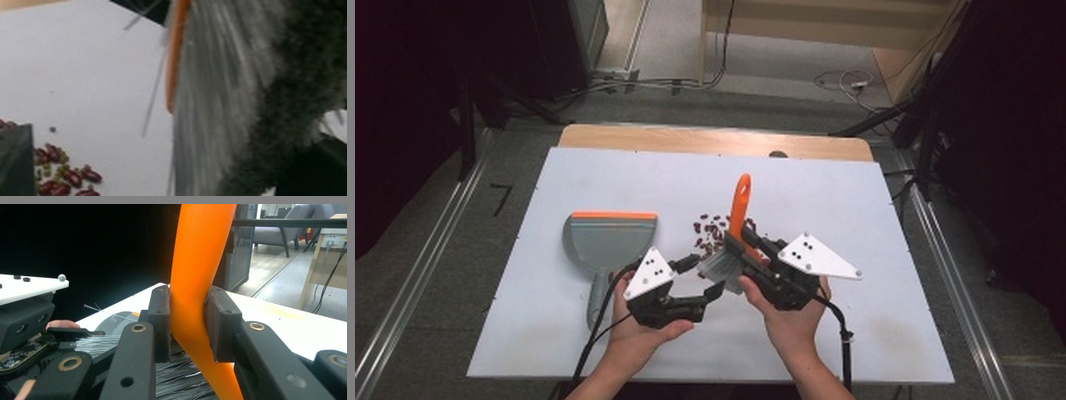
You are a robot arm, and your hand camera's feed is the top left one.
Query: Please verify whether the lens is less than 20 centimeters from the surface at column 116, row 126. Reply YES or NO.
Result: NO
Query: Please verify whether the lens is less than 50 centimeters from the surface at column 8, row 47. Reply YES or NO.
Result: YES
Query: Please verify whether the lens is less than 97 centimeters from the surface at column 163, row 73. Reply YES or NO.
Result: YES
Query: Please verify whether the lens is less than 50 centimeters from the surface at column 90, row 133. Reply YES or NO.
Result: YES
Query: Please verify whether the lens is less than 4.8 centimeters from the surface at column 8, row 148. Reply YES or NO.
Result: NO
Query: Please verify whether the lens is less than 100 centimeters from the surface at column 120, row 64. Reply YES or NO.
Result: YES
